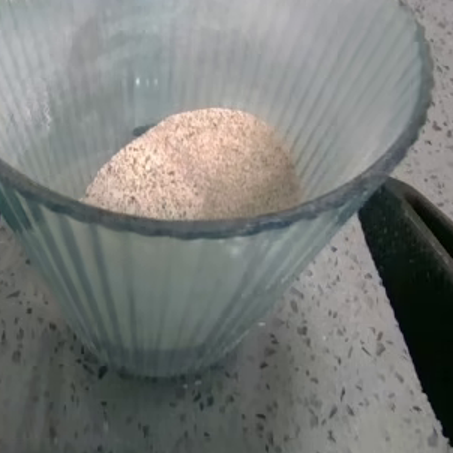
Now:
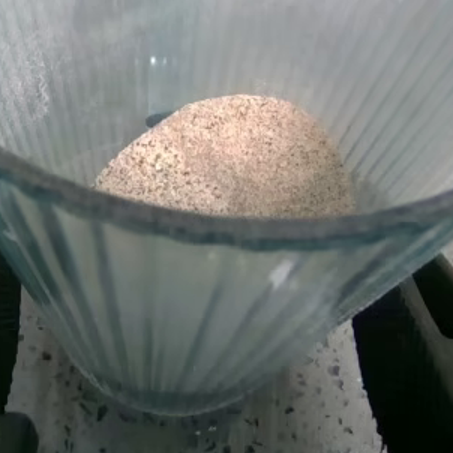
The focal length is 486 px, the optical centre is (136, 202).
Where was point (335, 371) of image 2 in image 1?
[303, 331]
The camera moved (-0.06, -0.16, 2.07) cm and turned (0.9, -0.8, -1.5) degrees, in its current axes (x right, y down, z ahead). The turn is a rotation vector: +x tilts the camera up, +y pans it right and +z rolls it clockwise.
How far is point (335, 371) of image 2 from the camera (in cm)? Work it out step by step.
Match in image 1: (303, 331)
Lens distortion: small
Without the rotation = (303, 331) rotated by (-0.9, 0.8, 1.5) degrees = (308, 344)
Disparity in x = 308 − 335 = -27 px
Pixels from centre = 308 − 136 = 172 px
Depth = (focal length × move right − pixels from centre × move ahead) / disparity = (486 × (-0.06) − 172 × 2.07) / (-27) = (-29.16 − 356.04) / (-27) = -385.2 / (-27) = 14.3 cm
